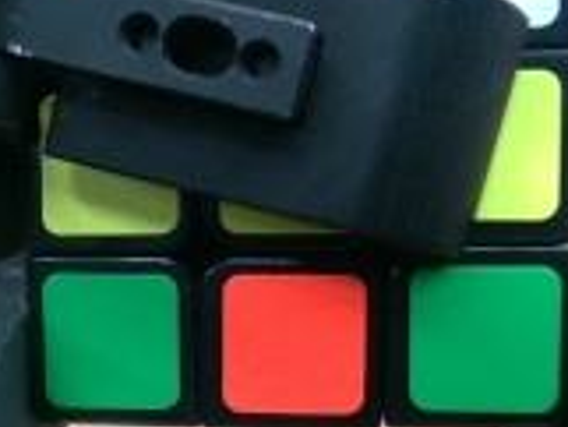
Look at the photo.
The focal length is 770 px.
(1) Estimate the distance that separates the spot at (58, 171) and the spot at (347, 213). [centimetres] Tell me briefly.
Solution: Looks like 4.6 centimeters.
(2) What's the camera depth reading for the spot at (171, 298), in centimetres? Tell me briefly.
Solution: 9.0 centimeters, roughly.
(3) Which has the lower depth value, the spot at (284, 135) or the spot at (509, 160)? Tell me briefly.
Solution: Going with the spot at (284, 135).
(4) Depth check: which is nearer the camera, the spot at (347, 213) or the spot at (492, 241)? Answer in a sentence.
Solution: I'd say the spot at (347, 213).
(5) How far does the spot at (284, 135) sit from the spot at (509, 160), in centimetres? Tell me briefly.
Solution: About 4.1 centimeters.
